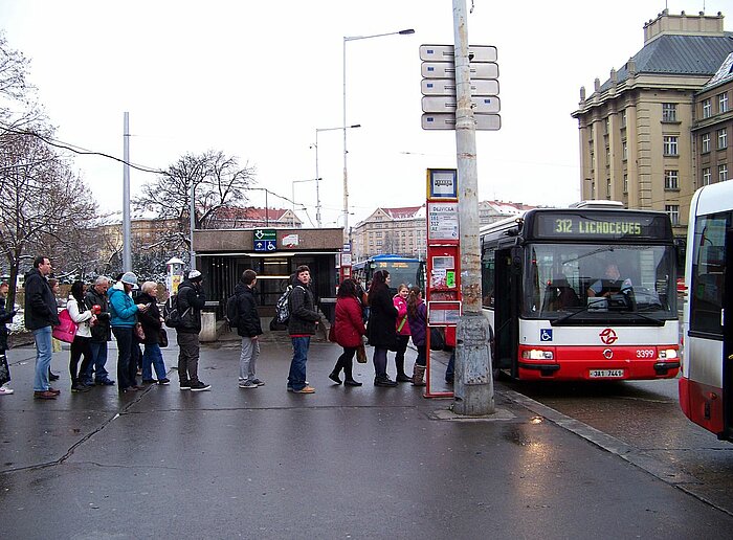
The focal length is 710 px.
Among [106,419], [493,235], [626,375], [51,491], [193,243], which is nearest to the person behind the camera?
[51,491]

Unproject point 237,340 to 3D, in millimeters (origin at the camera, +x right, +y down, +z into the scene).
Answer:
(-3528, 1928, 19500)

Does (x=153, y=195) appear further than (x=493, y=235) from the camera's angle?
Yes

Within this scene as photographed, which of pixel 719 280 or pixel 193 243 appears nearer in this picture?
pixel 719 280

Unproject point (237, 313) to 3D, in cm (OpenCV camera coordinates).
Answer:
(-195, 65, 1076)

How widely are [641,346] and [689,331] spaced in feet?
13.0

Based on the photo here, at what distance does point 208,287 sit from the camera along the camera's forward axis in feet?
71.6

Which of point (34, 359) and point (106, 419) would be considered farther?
point (34, 359)

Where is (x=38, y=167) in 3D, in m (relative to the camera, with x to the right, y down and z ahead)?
(-11.49, -3.57, 25.02)

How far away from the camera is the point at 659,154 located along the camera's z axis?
5434 centimetres

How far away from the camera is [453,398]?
952 cm

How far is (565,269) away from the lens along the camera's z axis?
1050cm

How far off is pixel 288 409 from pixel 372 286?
268 centimetres

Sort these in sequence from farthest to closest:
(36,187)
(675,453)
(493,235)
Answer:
(36,187)
(493,235)
(675,453)

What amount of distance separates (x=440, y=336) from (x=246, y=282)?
3061mm

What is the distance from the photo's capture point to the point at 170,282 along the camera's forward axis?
3075 centimetres

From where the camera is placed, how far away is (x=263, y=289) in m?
24.0

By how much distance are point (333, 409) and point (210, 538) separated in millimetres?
4536

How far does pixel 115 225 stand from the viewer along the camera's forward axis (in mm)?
48438

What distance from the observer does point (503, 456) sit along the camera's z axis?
692cm

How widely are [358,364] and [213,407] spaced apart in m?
5.28

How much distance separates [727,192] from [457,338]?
3698 mm

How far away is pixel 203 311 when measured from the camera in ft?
65.7
